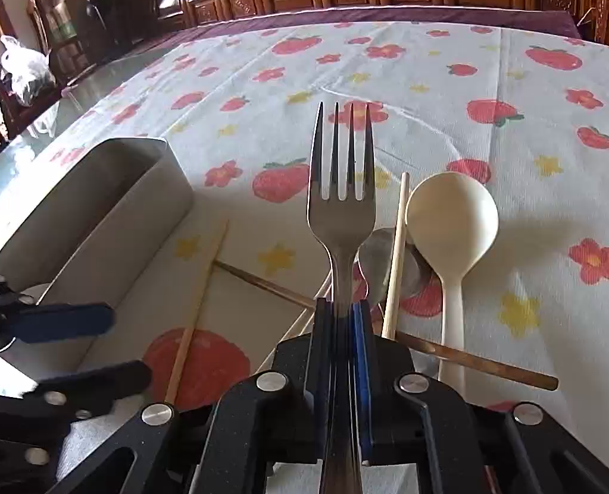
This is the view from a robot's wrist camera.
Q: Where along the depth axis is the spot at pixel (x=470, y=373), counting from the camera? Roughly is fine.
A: 0.16 m
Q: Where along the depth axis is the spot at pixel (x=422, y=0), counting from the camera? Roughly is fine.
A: 0.94 m
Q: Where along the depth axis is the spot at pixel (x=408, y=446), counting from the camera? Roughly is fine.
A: 0.07 m
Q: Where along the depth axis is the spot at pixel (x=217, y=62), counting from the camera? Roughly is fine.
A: 0.55 m
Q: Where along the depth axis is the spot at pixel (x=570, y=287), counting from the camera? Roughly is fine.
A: 0.16 m
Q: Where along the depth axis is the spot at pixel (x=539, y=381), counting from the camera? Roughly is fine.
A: 0.14 m
